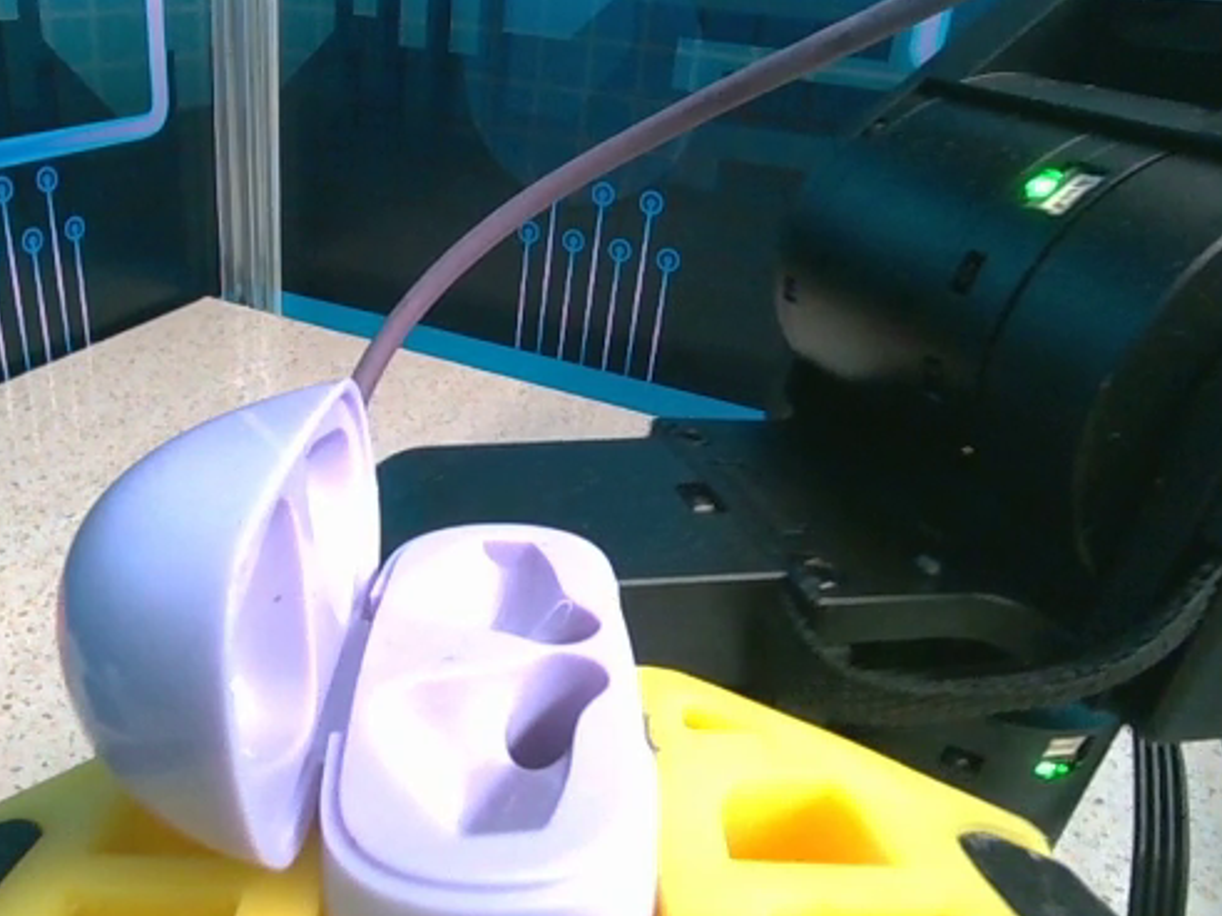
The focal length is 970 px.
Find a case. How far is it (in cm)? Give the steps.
Location: (496, 745)
Edges: (127, 474), (652, 912)
Apparent size = √((652 - 127)² + (912 - 474)²) = 684 px
Actual size ≈ 4.1 cm
Depth = focal length × actual size / apparent size = 970 × 4.1 / 684 = 5.8 cm
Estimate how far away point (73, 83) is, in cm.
66.0
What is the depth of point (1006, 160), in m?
0.128
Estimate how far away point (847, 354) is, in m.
0.148
